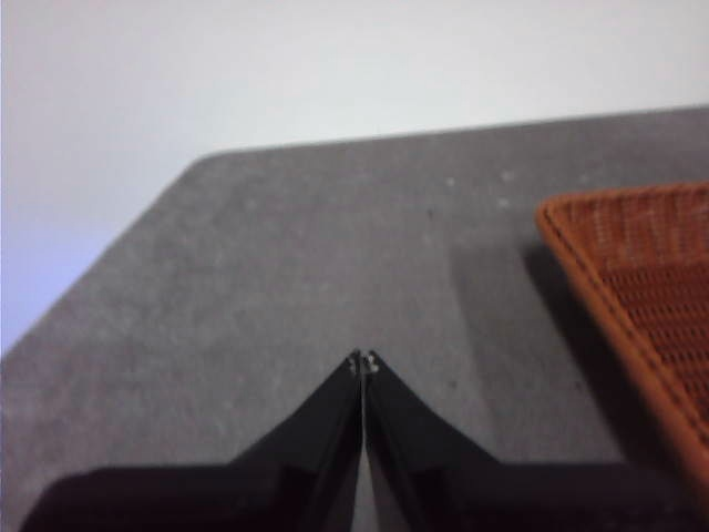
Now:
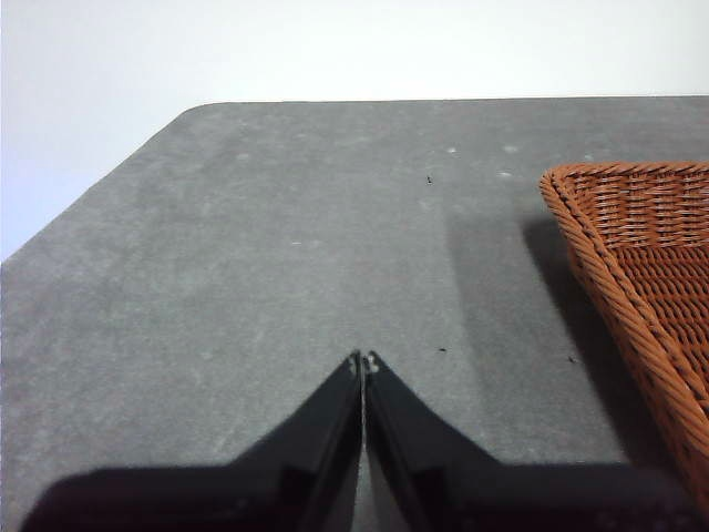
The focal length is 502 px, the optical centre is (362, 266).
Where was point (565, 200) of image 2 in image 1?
[559, 231]
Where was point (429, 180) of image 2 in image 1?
[430, 213]
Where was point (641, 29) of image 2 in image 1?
[627, 48]
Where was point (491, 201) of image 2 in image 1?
[491, 230]
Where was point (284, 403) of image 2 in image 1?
hidden
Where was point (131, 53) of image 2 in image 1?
[139, 112]
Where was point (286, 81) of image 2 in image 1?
[287, 126]
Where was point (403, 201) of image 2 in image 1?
[407, 237]
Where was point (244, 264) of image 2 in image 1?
[258, 311]
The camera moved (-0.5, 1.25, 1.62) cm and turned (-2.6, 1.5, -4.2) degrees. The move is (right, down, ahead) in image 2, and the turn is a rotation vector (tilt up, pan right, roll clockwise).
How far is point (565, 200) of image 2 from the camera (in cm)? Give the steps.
Same point in image 1: (559, 231)
Lens distortion: small
With the camera's turn undone = (559, 231) rotated by (2.6, -1.5, 4.2) degrees = (548, 222)
Parallax in y = 222 - 200 = 22 px
Pixels from centre = 222 - 266 = -44 px
Depth = (focal length * move down - pixels from centre * move ahead) / parallax = (502 * 1.25 - (-44) * 1.62) / 22 = (627.5 - (-71.28)) / 22 = 698.78 / 22 = 31.8 cm
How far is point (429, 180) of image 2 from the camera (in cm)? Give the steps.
Same point in image 1: (430, 213)
Lens distortion: small
With the camera's turn undone = (430, 213) rotated by (2.6, -1.5, 4.2) degrees = (422, 195)
Parallax in y = 195 - 180 = 15 px
Pixels from centre = 195 - 266 = -71 px
Depth = (focal length * move down - pixels from centre * move ahead) / parallax = (502 * 1.25 - (-71) * 1.62) / 15 = (627.5 - (-115.02)) / 15 = 742.52 / 15 = 49.5 cm
